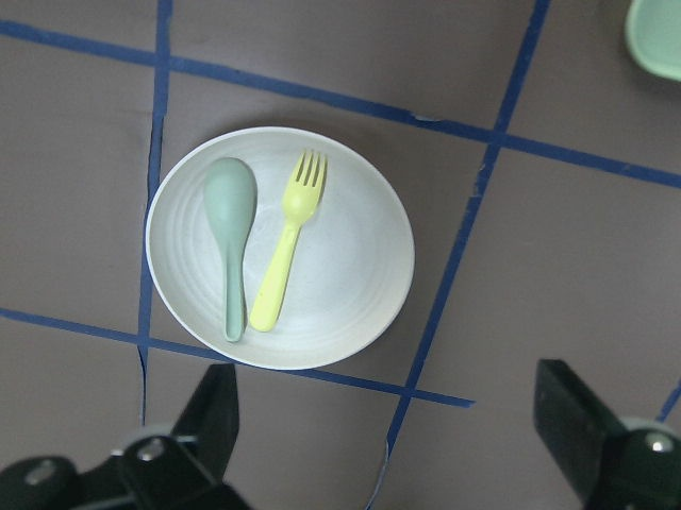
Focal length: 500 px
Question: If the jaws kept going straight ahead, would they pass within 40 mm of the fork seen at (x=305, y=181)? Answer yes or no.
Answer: no

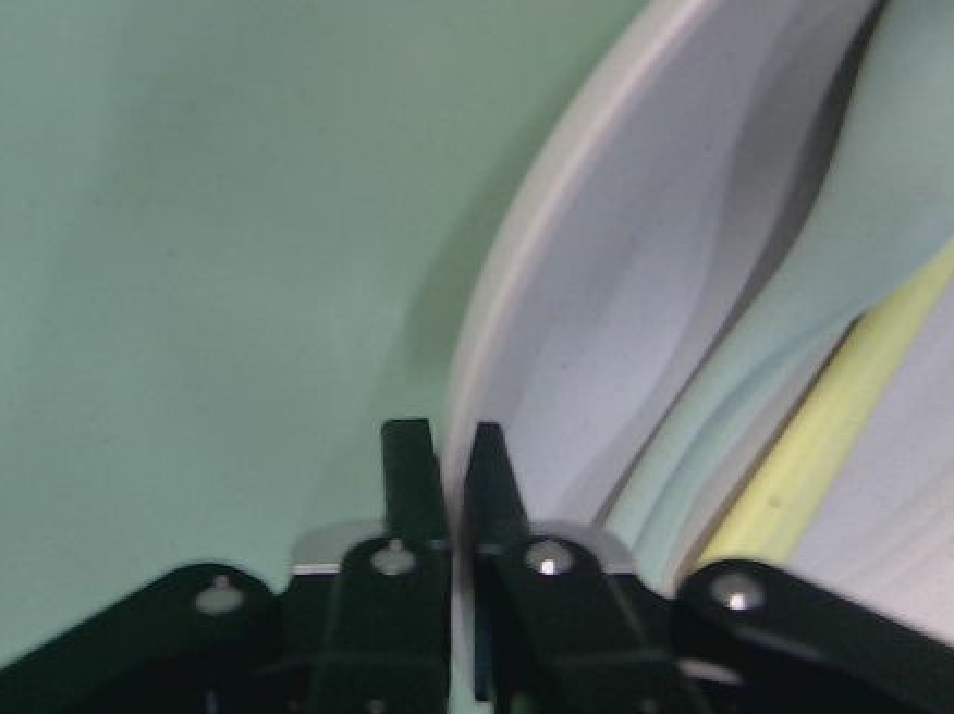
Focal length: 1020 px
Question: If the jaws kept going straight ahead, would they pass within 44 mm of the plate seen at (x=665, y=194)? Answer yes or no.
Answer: no

